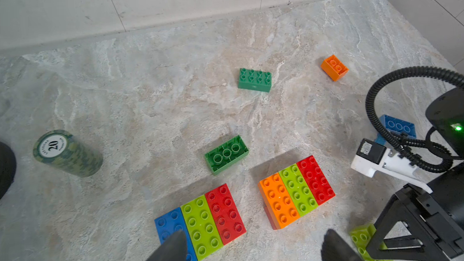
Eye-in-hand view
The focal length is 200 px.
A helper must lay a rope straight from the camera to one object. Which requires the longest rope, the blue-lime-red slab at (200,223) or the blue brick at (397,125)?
the blue brick
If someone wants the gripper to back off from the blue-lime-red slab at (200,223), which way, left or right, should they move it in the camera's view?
right
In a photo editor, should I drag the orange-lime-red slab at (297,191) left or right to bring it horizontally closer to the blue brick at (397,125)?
right
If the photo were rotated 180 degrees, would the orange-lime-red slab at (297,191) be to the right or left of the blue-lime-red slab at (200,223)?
left
